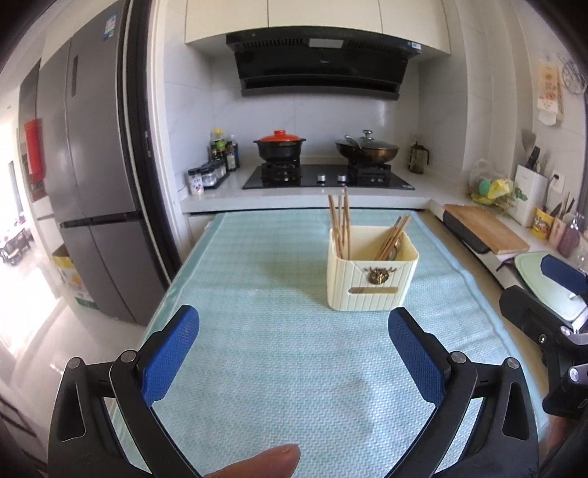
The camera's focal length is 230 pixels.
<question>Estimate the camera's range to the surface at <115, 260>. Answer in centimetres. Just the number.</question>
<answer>92.9</answer>
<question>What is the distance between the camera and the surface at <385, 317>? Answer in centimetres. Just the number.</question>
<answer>40.7</answer>
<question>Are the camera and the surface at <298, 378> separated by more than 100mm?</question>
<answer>yes</answer>
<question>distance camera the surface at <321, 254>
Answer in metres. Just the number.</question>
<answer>0.600</answer>
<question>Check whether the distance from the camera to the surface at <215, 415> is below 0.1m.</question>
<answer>no</answer>
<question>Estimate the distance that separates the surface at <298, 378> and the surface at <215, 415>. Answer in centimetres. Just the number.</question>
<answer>14.3</answer>
